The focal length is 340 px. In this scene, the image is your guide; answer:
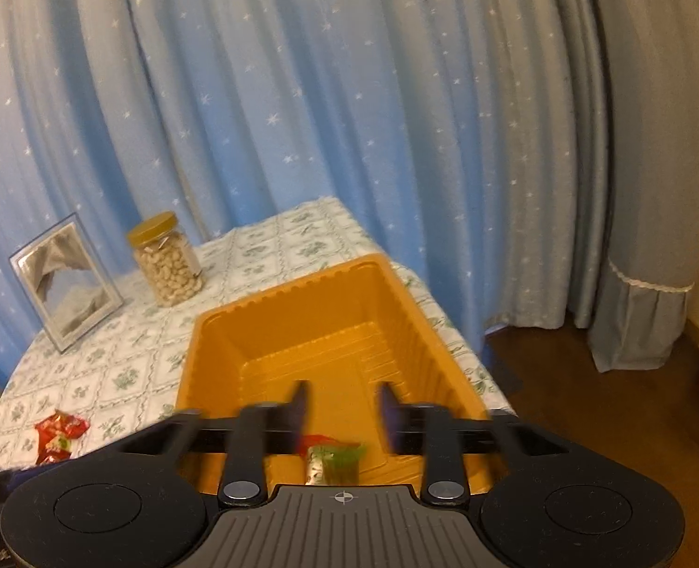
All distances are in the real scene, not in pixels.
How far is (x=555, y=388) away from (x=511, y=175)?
74.1 cm

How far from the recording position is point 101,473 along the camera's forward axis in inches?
1.93

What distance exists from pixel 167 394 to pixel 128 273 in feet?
1.823

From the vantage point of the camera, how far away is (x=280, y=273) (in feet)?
1.719

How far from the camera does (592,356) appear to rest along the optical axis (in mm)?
1088

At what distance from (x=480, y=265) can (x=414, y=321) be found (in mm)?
875

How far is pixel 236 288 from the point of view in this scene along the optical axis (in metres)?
0.521

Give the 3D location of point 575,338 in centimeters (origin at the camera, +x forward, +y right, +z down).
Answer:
(118.2, 90.7, 20.5)

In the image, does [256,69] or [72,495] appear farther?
[256,69]

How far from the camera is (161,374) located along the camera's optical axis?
390 mm

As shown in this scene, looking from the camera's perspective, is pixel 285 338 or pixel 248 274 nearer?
pixel 285 338

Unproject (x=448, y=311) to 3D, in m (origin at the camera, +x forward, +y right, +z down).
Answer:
(1.109, 0.322, 0.086)

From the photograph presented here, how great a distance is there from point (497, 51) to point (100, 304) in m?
1.178

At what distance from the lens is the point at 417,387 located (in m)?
0.265

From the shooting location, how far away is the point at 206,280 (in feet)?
1.891

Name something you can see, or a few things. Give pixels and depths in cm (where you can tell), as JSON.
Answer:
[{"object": "green snack", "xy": [340, 461]}, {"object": "orange plastic tray", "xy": [326, 287], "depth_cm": 36.2}]

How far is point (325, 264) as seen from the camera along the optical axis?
0.505m

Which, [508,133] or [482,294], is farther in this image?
[482,294]
